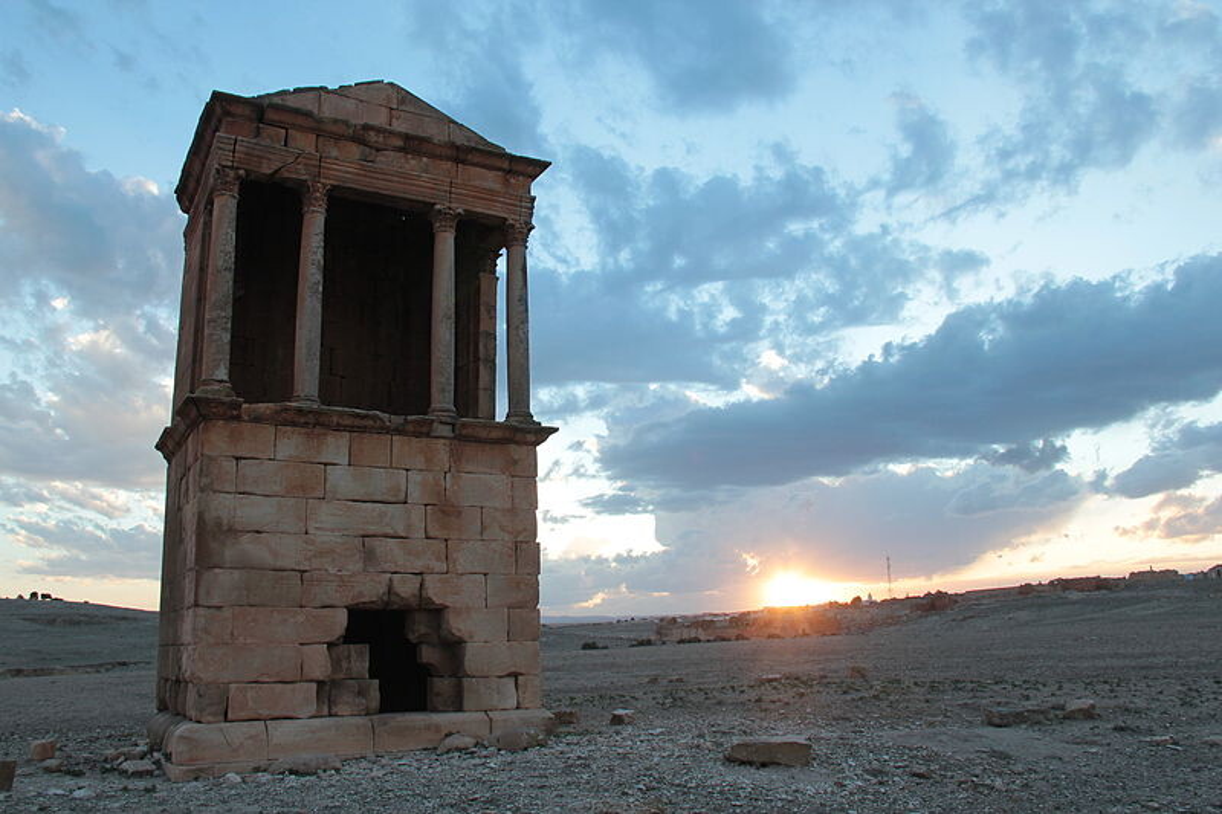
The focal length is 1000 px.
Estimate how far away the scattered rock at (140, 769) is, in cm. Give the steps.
Edges: (119, 770), (157, 768)
Real size ≈ 36.1 cm
Size in pixels = √((157 − 119)² + (770 − 768)²) = 38 px
Distance = focal length × real size / size in pixels = 1000 × 36.1 / 38 = 950.0 cm
